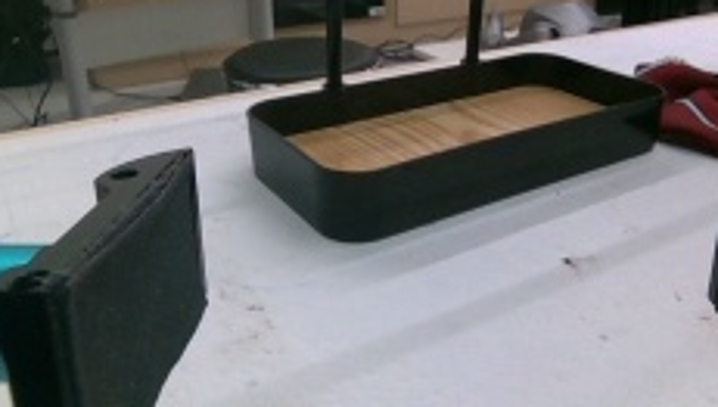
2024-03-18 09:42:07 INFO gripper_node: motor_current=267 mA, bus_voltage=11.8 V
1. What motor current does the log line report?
The log line reports a motor current of 267 mA.
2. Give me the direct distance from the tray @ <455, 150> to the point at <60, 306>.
21.5 cm
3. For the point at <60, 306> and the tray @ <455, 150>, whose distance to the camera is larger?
the tray @ <455, 150>
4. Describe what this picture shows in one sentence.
A black tray with a wood-look base sits on a scuffed white table, with a dark red fabric item to its right, black gripper parts at the edges, and a cluttered room behind.
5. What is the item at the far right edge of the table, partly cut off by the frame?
It is a dark red fabric item with a thin white stripe.
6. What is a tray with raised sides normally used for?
It is normally used for holding or carrying small items together so they don't slide off.
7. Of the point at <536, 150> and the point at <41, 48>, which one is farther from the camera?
the point at <41, 48>
